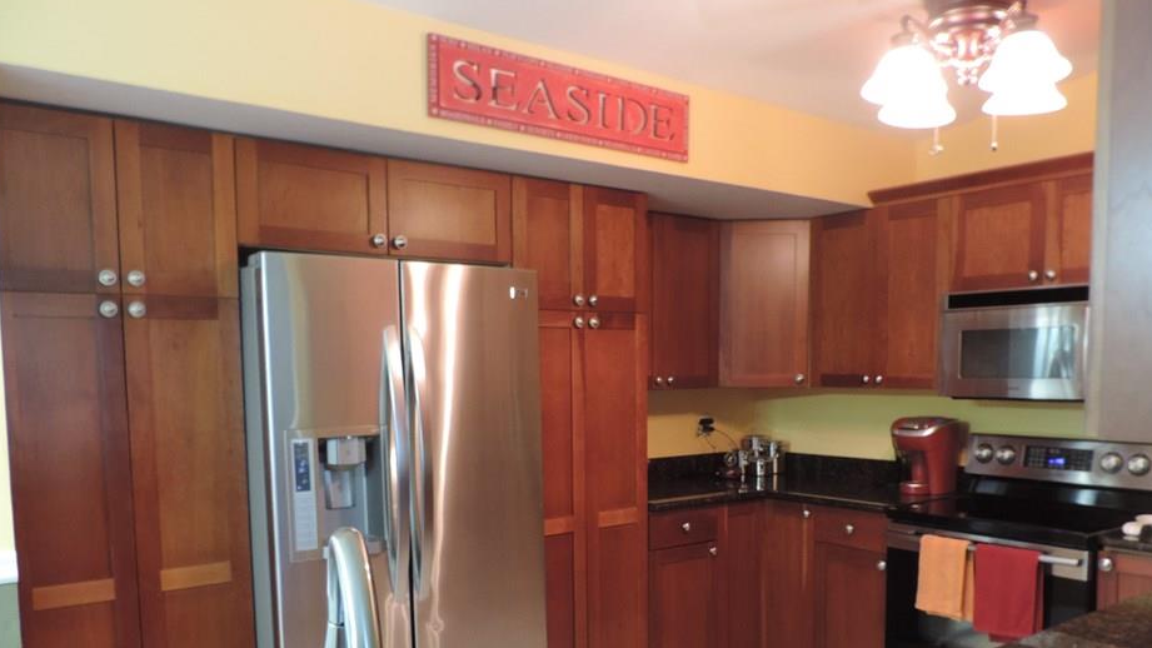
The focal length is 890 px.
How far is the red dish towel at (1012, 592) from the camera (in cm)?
302.7
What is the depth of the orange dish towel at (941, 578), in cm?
321.0
